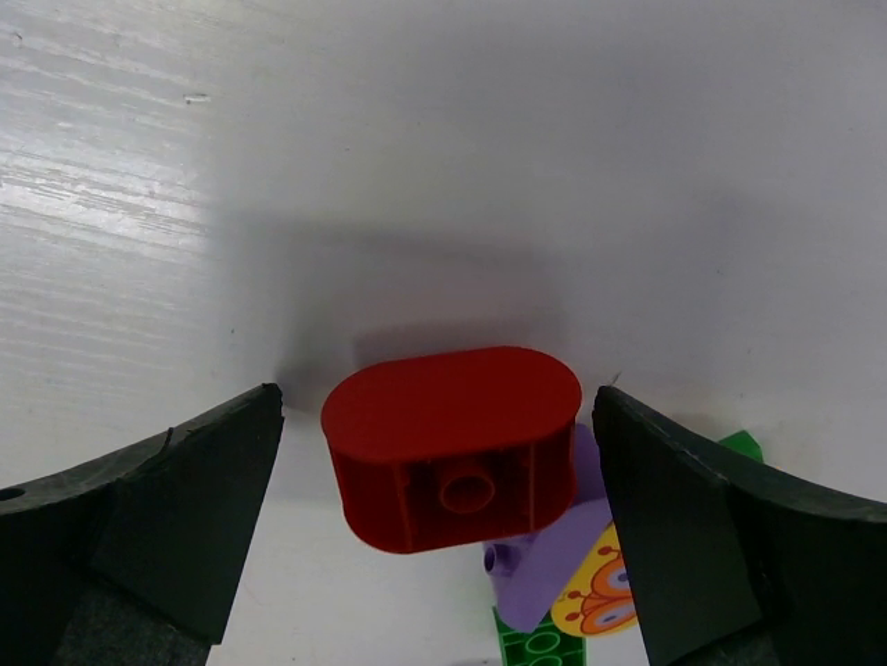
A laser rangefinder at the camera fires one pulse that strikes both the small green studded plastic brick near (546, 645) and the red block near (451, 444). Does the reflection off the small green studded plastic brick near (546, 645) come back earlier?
No.

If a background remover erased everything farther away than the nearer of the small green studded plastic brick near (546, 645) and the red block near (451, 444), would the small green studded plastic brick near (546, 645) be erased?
Yes.

